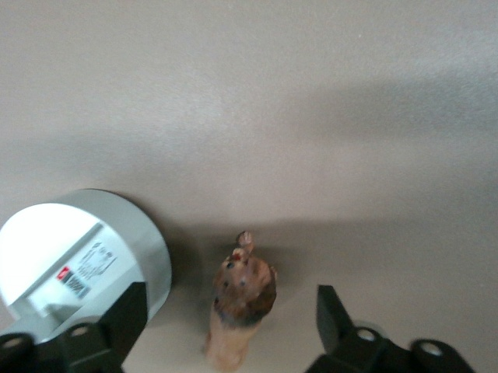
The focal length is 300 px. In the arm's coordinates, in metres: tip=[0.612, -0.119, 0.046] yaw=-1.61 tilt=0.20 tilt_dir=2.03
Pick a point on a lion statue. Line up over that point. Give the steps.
Lion statue: pixel (243, 300)
Spot straight below the gripper: (232, 303)
Offset right in the image ≈ 0.010 m
Offset up in the image ≈ 0.013 m
Image right, in the arm's axes = (cos(yaw), sin(yaw)) = (cos(-1.61), sin(-1.61)) = (-0.039, -0.999)
Image up, in the arm's axes = (-sin(yaw), cos(yaw)) = (0.999, -0.039)
Move = offset right * image right + offset up * image up = 0.010 * (-0.039, -0.999) + 0.013 * (0.999, -0.039) = (0.013, -0.010) m
Target = tip + move = (0.612, -0.119) + (0.013, -0.010) = (0.625, -0.129) m
Distance to move = sqrt(0.013^2 + (-0.010)^2) = 0.016 m
Lined up already (within 0.02 m)? 0.016 < 0.02, so yes
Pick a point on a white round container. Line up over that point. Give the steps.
White round container: pixel (117, 242)
Spot straight below the gripper: (232, 303)
Offset right in the image ≈ -0.078 m
Offset up in the image ≈ 0.026 m
Image right, in the arm's axes = (cos(yaw), sin(yaw)) = (cos(-1.61), sin(-1.61)) = (-0.039, -0.999)
Image up, in the arm's axes = (-sin(yaw), cos(yaw)) = (0.999, -0.039)
Move = offset right * image right + offset up * image up = -0.078 * (-0.039, -0.999) + 0.026 * (0.999, -0.039) = (0.029, 0.077) m
Target = tip + move = (0.612, -0.119) + (0.029, 0.077) = (0.641, -0.042) m
Distance to move = sqrt(0.029^2 + 0.077^2) = 0.082 m
Lined up already (within 0.02 m)? 0.082 >= 0.02, so no
